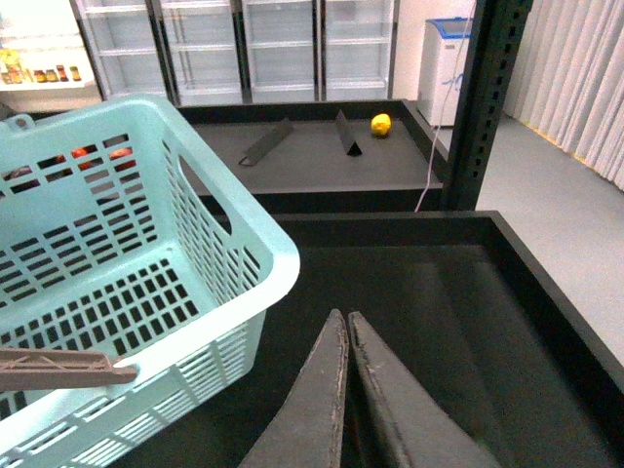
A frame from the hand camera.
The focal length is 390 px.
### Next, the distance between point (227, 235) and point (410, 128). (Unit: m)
1.168 m

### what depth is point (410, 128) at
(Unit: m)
1.341 m

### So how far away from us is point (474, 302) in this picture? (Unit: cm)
67.7 cm

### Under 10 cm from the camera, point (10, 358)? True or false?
false

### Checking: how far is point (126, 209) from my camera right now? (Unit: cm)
44.0 cm

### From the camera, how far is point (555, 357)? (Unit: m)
0.566 m

